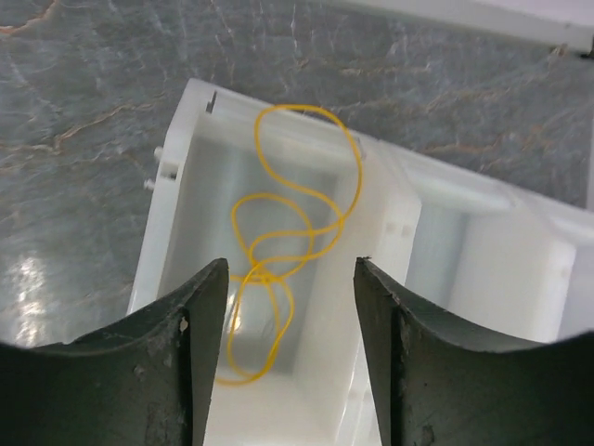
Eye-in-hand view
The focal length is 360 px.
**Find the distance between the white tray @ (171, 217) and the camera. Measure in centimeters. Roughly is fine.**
16 centimeters, roughly.

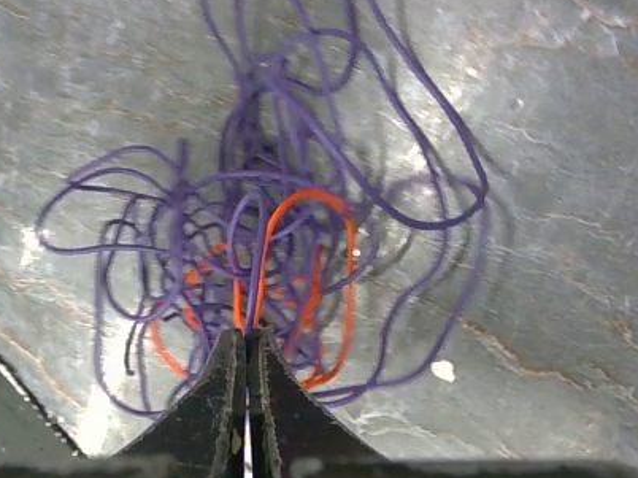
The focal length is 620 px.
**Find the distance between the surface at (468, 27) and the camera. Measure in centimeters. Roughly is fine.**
17 centimeters, roughly.

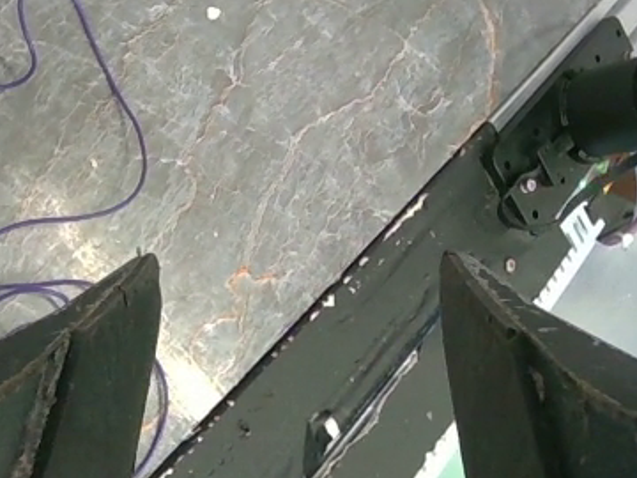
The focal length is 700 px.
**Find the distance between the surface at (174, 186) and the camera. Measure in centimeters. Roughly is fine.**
32 centimeters, roughly.

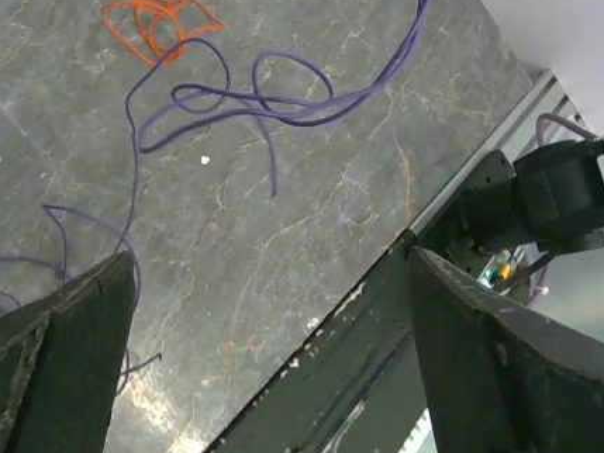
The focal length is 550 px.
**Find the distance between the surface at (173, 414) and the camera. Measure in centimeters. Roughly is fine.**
34 centimeters, roughly.

